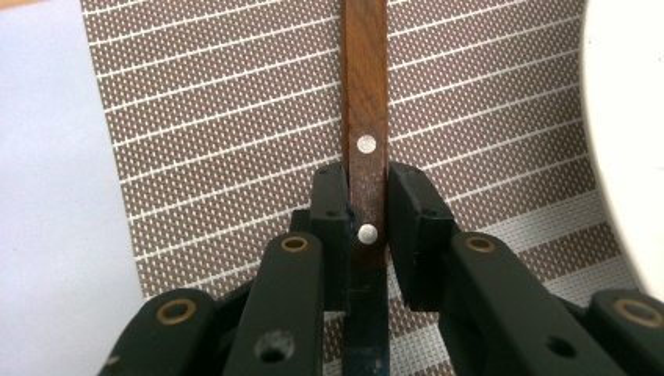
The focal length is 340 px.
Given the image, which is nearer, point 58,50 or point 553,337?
point 553,337

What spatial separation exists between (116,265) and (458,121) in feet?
0.399

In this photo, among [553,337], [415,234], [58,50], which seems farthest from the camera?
[58,50]

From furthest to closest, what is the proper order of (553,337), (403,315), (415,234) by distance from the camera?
(403,315)
(415,234)
(553,337)

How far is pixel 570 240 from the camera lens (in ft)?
0.366

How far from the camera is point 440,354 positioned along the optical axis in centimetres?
10.3

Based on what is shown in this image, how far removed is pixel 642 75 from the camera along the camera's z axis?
9.0cm

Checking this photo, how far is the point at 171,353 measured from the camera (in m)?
0.050

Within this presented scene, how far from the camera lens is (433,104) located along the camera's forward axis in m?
0.120

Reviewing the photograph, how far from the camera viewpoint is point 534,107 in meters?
0.121

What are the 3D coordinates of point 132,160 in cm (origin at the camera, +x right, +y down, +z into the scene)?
(-6.5, -0.9, 11.2)

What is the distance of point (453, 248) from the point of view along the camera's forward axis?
71mm

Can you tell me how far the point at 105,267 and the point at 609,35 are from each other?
6.15 inches

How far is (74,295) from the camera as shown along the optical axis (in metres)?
0.102

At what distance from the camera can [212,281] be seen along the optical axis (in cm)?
10.5

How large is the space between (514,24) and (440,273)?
0.105 m

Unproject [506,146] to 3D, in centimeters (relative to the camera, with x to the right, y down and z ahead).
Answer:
(6.1, -1.4, 11.7)

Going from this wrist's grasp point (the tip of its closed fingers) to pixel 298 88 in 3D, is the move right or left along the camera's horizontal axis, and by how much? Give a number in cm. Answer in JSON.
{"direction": "left", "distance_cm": 2.2}

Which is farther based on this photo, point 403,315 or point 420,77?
point 420,77

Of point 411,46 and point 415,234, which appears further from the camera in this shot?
point 411,46

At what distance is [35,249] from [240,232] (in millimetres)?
63

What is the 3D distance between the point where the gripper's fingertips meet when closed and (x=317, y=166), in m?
0.020

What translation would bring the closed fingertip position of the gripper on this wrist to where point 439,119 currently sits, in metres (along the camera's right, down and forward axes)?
(0.027, -0.030, 0.006)

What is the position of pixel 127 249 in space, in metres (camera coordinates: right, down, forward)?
(-0.063, 0.020, 0.106)

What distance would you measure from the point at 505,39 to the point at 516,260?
0.095 meters

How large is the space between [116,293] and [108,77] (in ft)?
0.240

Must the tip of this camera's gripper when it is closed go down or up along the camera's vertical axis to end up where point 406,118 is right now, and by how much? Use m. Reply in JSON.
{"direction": "up", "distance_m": 0.031}
